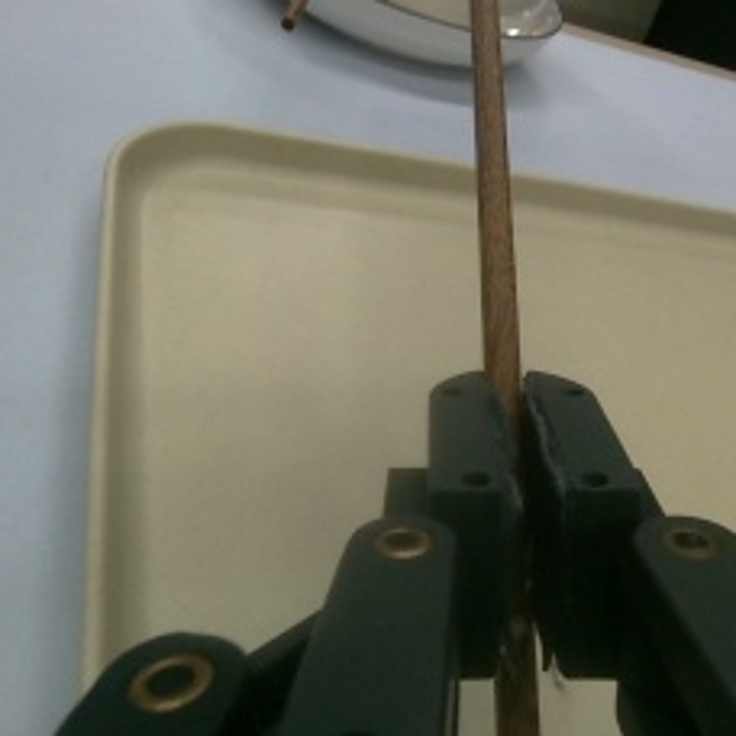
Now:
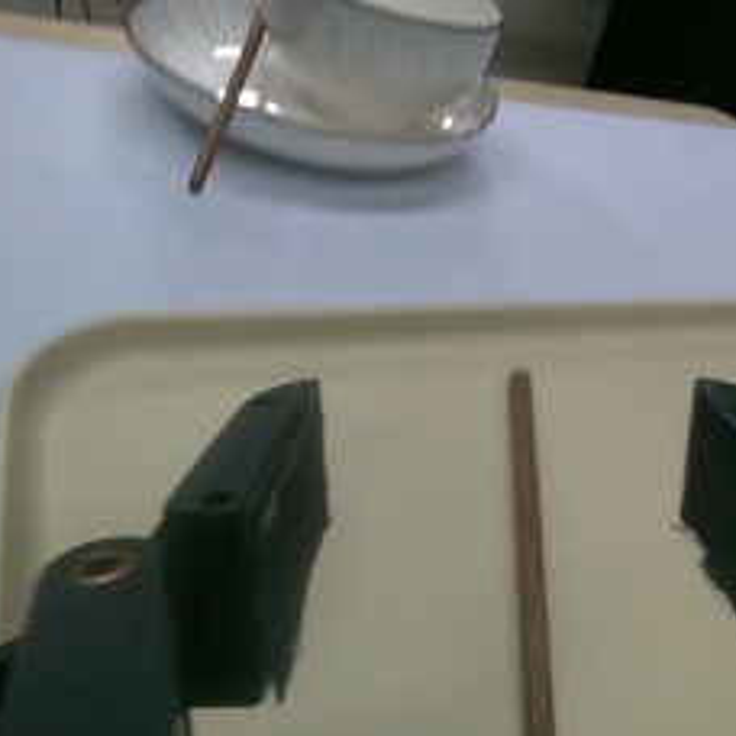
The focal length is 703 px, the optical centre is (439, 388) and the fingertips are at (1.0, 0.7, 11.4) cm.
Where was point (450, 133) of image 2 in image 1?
[518, 32]
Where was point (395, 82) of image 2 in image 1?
out of view
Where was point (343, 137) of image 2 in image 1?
[420, 16]
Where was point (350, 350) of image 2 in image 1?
[415, 195]
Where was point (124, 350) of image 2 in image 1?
[211, 156]
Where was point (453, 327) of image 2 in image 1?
[509, 192]
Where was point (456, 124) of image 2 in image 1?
[521, 33]
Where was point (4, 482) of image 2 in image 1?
[112, 240]
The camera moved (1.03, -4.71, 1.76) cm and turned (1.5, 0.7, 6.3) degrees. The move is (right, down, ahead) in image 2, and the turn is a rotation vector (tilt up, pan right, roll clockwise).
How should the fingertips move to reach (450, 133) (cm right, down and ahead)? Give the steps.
Same point in image 1: (518, 32)
Lens distortion: small
Without the rotation = (518, 32) rotated by (-1.5, -0.7, -6.3) degrees = (470, 49)
Parallax in y = 49 - 133 = -84 px
Pixels from centre = 49 - 388 = -339 px
Depth = (focal length · move down - pixels from centre · move ahead) / parallax = (703 · (-4.71) - (-339) · 1.76) / (-84) = (-3311.13 - (-596.64)) / (-84) = -2714.49 / (-84) = 32.3 cm
Right of the camera = (x - centre x) · depth / focal length = (450 - 439) · 32.3 / 703 = 0.5 cm
Down from the camera = (y - centre y) · depth / focal length = (133 - 388) · 32.3 / 703 = -11.7 cm
Offset = (right, down, depth) - fingertips = (0.5, -11.7, 32.3) - (1.0, 0.7, 11.4) = (-0.5, -12.4, 20.9) cm
Between the fingers? no
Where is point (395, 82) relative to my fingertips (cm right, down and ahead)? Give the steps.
Same point in image 1: out of view, so can't triangulate
Estimated depth ≈ 31.0 cm
Right of the camera = (x - centre x) · depth / focal length = (395 - 439) · 31.0 / 703 = -1.9 cm
Down from the camera = (y - centre y) · depth / focal length = (82 - 388) · 31.0 / 703 = -13.5 cm
Offset = (right, down, depth) - fingertips = (-1.9, -13.5, 31.0) - (1.0, 0.7, 11.4) = (-2.9, -14.2, 19.6) cm
Between the fingers? no
